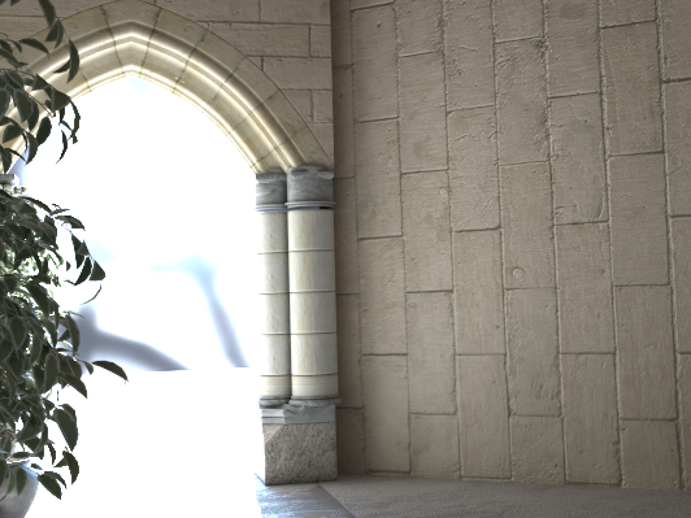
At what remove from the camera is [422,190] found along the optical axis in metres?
6.47

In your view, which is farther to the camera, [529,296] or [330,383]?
[330,383]

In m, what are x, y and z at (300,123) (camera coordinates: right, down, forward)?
(-0.25, -0.76, 6.53)

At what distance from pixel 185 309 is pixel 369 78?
2.43 meters

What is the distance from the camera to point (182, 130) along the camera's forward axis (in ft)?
27.2

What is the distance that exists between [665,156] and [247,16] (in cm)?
246

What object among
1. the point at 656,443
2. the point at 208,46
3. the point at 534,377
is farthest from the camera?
the point at 208,46

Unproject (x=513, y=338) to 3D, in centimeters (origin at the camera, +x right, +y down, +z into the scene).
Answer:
(90, 43, 613)

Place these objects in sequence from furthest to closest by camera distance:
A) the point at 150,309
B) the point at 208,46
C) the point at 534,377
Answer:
1. the point at 150,309
2. the point at 208,46
3. the point at 534,377

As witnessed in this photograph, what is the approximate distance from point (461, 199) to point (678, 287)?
1.32 m

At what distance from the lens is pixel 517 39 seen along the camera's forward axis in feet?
20.2

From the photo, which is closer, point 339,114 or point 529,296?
point 529,296

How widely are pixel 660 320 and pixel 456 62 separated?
72.2 inches

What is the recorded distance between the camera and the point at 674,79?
565 cm

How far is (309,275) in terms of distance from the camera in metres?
6.47

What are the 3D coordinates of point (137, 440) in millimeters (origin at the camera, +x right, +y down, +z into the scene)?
(-1600, 1403, 9074)

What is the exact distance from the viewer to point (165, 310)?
8.19 m

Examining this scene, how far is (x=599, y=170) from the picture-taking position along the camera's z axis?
587cm

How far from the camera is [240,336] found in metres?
8.28

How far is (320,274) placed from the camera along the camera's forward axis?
648 centimetres

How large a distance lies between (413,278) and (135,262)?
2.50m

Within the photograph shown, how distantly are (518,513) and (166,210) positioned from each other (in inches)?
156
